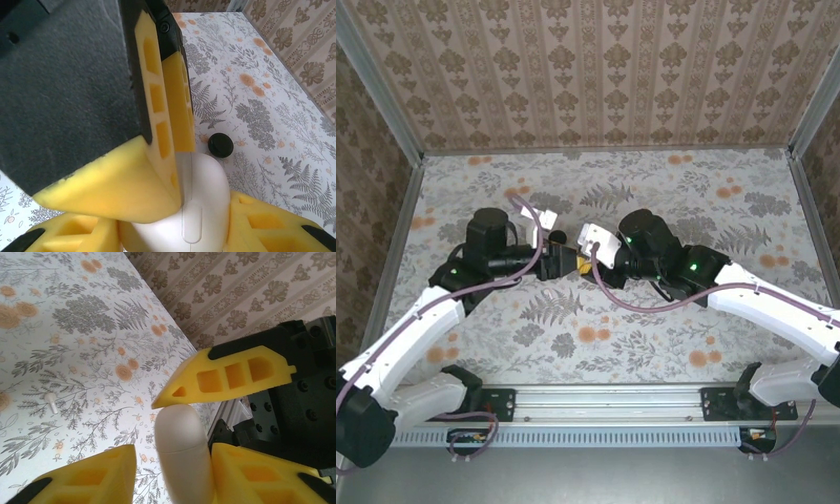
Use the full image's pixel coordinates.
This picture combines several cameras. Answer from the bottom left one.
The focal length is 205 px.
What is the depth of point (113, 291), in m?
0.544
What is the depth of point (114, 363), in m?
0.432
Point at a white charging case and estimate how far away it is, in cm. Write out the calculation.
Pixel: (182, 457)
Endpoints: (160, 460), (209, 451)
Apparent span = sqrt((209 - 160)^2 + (460 - 451)^2) = 50 px
Real span ≈ 2.0 cm
Distance = focal length * real span / apparent span = 205 * 2.0 / 50 = 8.2 cm
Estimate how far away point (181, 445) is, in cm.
7.7
